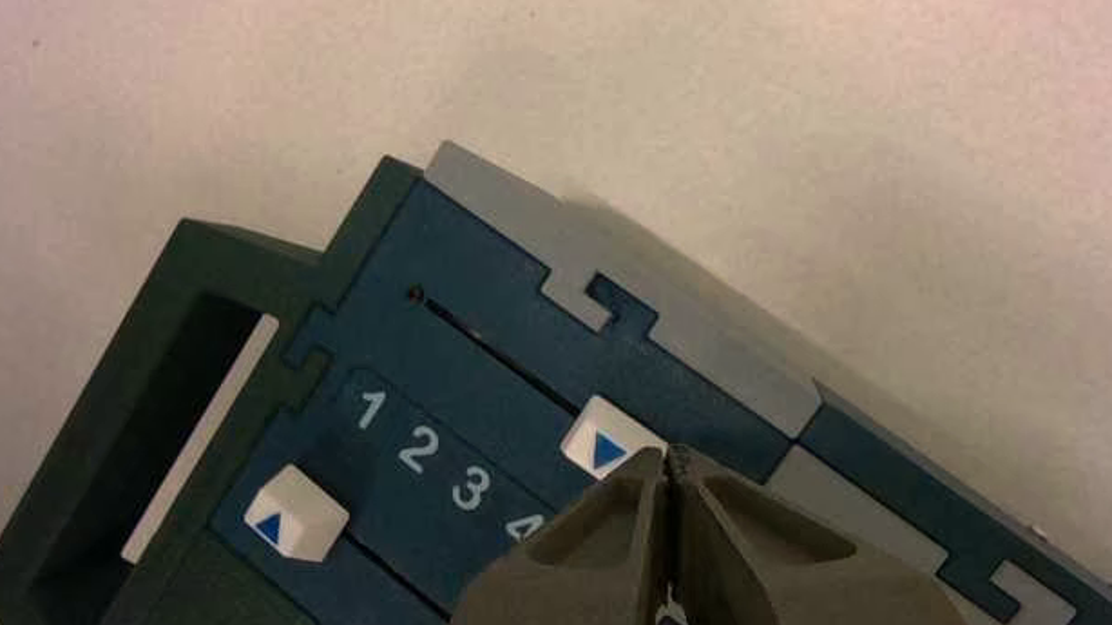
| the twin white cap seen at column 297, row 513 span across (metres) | 0.021 |
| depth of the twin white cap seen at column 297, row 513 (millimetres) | 165 |
